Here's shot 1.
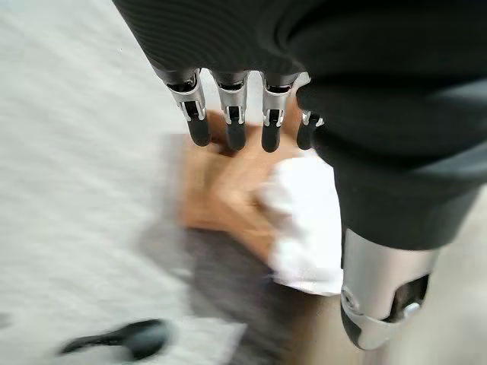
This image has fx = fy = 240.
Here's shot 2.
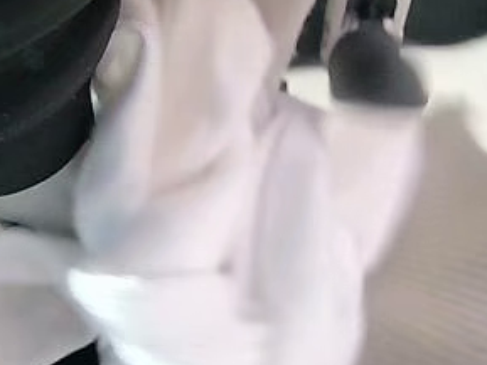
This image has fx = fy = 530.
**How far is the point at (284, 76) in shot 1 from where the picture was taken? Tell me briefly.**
Roughly 11.0 centimetres from the viewpoint.

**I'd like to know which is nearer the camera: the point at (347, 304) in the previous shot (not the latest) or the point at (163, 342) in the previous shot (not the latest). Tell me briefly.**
The point at (347, 304) in the previous shot (not the latest), I think.

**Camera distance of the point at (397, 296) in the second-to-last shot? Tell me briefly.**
Roughly 7.3 centimetres from the viewpoint.

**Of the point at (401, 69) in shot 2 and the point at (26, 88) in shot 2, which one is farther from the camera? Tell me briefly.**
The point at (401, 69) in shot 2 is further.

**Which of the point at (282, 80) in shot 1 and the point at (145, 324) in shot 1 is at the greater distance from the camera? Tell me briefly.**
The point at (145, 324) in shot 1 sits farther back.

